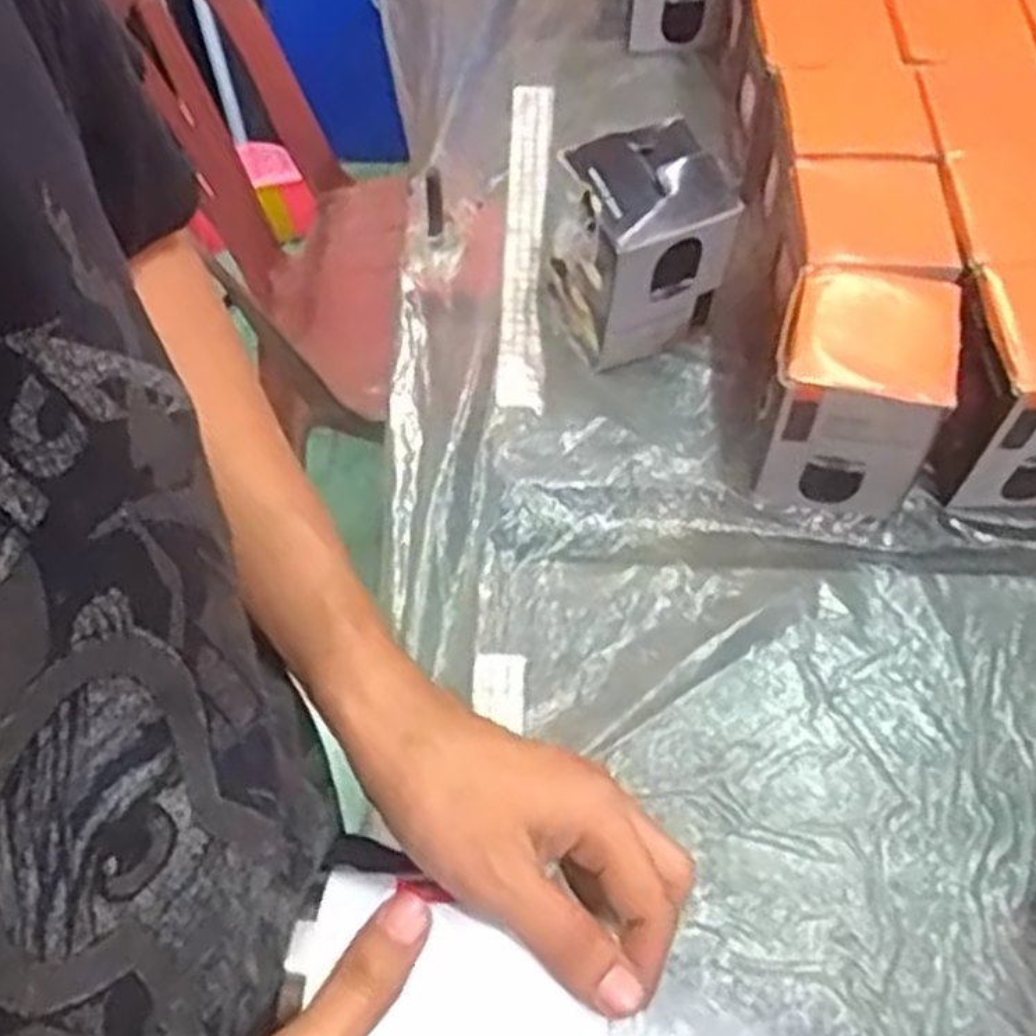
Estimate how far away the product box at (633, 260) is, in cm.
72.6
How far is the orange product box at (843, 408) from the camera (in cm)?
66.4
